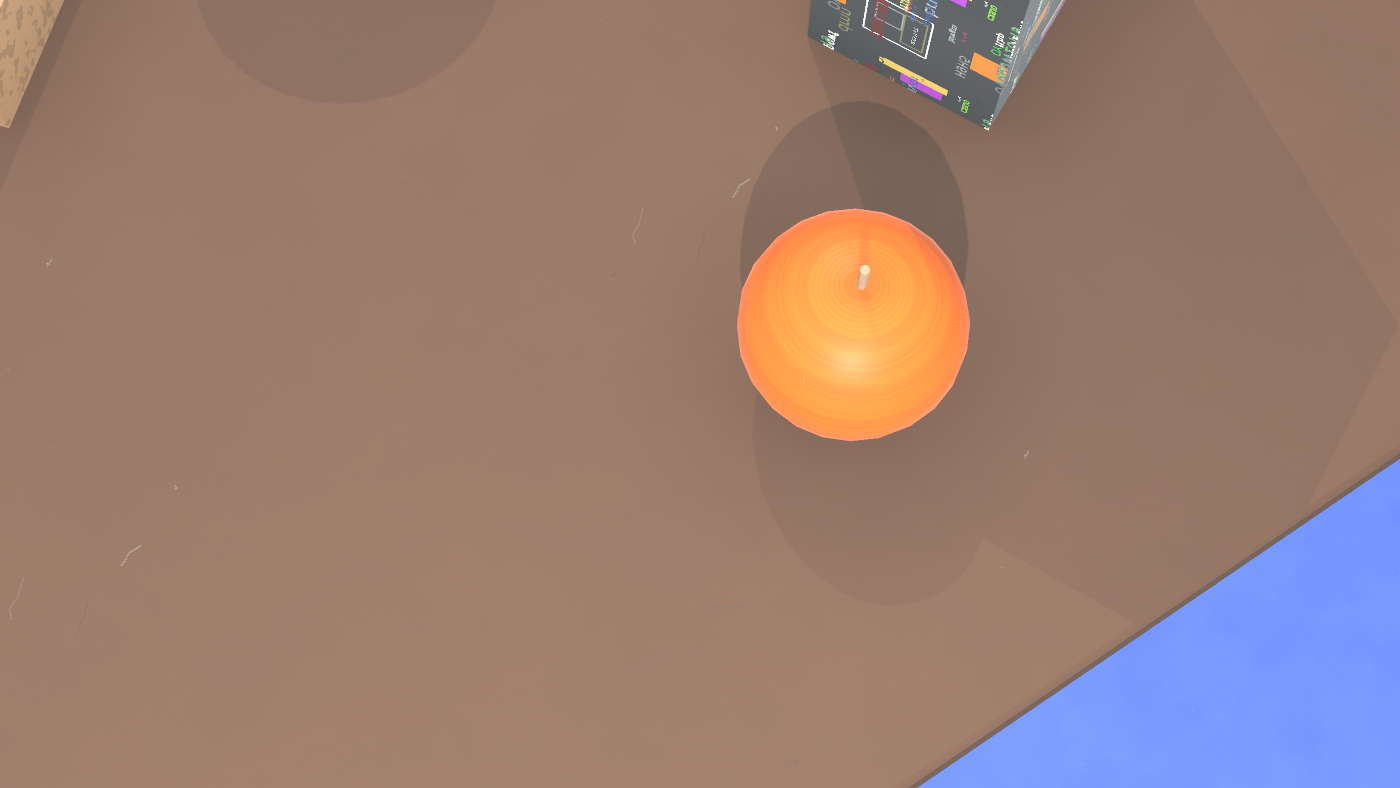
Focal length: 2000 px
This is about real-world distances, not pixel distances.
distance from point (924,89) to point (879,235) is roughly 84 mm
The Euclidean distance from point (1369,131) to point (817,295) measures 188 mm.
The estimated depth of point (402,626) from the camera is 529 mm.
The distance from the camera to point (1369,131) is 578 mm.
Out of point (584,19) and point (879,235), closest to the camera is point (879,235).
Relative to the camera, point (398,139) sits at a depth of 575 mm.
Point (817,295) has a depth from the camera of 502 mm.
The camera is separated from point (924,89) by 576 mm.
